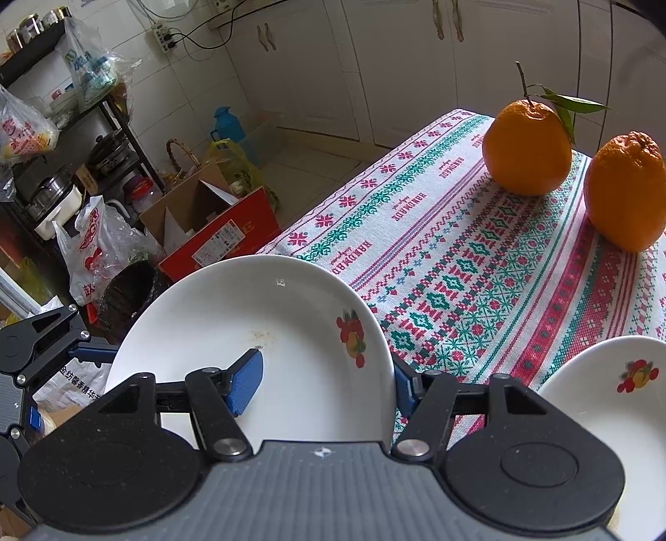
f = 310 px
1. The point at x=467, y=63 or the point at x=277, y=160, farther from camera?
point at x=277, y=160
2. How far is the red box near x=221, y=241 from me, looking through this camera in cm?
71.2
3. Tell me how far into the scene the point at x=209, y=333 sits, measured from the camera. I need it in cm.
18.4
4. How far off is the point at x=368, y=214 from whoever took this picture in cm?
24.2
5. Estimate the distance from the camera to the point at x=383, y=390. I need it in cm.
11.5
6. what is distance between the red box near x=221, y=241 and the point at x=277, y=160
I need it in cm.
97.1
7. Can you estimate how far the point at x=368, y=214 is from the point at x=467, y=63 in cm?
79.5
